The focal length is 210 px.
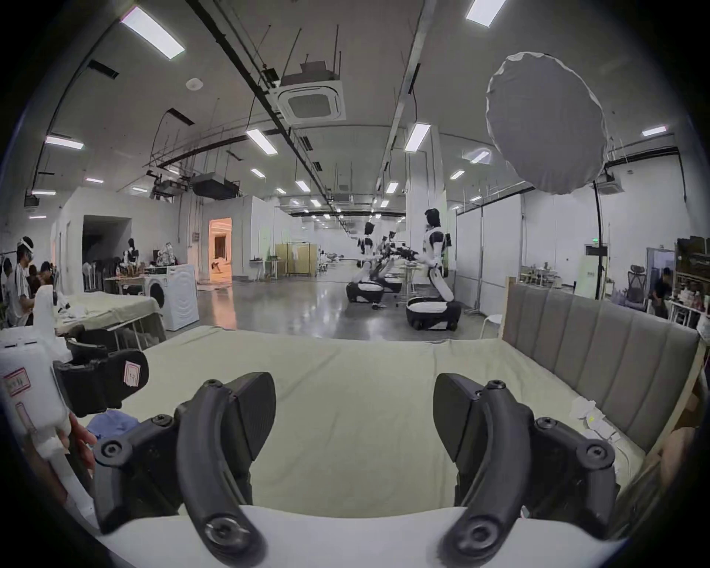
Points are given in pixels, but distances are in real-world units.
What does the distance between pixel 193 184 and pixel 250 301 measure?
455.7 centimetres

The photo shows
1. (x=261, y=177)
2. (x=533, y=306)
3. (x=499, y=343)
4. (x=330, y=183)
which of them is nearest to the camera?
(x=533, y=306)

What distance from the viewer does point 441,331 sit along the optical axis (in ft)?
7.933

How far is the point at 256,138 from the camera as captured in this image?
3.346 m

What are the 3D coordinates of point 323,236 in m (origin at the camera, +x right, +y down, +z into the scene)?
(-1.227, -1.849, 7.904)

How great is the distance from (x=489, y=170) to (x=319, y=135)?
6.836 meters

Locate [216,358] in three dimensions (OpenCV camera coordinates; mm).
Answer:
(-646, 348, 804)

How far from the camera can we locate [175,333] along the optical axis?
195.7 centimetres

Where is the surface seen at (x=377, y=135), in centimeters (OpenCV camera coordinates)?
(74.0, -488.5, 575.4)

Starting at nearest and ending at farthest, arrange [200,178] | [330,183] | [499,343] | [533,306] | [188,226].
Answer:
[533,306]
[499,343]
[200,178]
[188,226]
[330,183]

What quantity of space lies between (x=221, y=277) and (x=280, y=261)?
2.415 meters

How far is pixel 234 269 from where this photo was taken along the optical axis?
6598 mm

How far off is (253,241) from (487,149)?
29.514 ft

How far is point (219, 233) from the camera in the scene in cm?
678.6

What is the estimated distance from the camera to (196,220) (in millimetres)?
6038

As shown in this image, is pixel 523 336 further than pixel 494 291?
No

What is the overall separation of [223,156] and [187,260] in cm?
417.6

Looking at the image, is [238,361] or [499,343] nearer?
[238,361]

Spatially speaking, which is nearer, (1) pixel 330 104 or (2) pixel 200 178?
(1) pixel 330 104

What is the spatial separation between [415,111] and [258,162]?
614.3 centimetres

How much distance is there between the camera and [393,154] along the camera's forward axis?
6250 millimetres

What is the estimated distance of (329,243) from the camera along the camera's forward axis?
789.5 cm

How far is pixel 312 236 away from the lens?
25.945 ft
